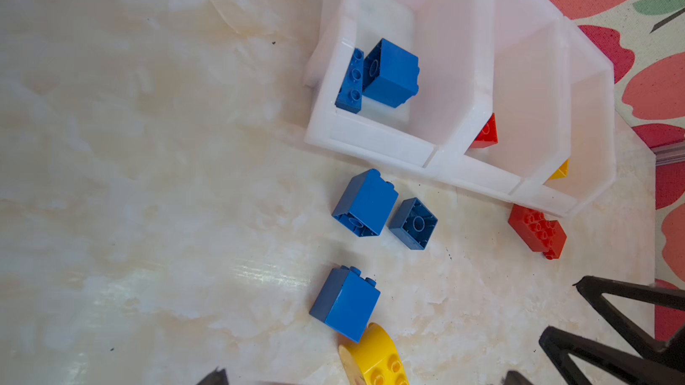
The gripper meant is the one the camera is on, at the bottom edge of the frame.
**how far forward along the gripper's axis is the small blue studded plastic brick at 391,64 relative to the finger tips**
about 19.7 centimetres

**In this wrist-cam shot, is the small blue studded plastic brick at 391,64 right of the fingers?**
yes

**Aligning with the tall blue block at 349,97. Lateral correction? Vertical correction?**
left: 1.2 centimetres; up: 7.1 centimetres

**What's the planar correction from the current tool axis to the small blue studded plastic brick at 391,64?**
right: 2.1 centimetres; up: 9.3 centimetres

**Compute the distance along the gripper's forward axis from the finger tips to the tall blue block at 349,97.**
about 17.6 centimetres

